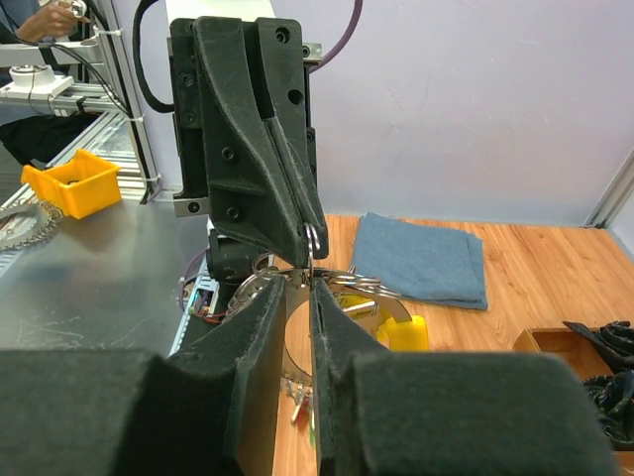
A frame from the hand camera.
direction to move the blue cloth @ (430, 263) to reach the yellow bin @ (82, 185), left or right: left
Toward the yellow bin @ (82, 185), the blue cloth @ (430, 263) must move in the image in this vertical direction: up.
